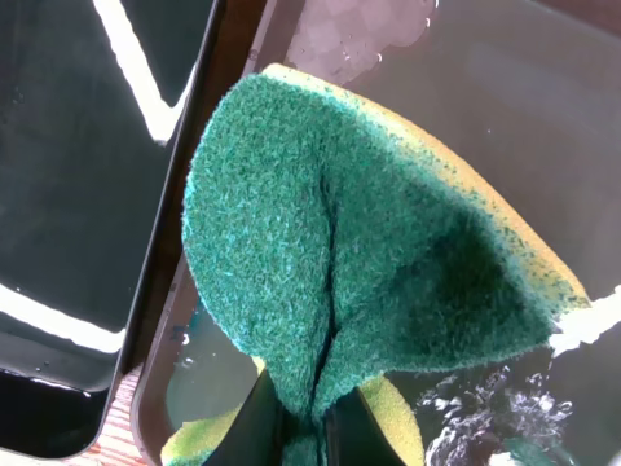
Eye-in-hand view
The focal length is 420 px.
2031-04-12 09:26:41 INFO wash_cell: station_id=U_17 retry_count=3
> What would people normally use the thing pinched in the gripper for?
Scrubbing and washing dishes
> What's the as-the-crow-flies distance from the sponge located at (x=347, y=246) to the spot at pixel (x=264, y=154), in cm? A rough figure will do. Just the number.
2
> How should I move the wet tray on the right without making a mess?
Keep it level and move it slowly, holding it by opposite sides.
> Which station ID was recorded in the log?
The log recorded station ID U_17.
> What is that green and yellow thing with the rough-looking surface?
It's a sponge with a green scouring side.
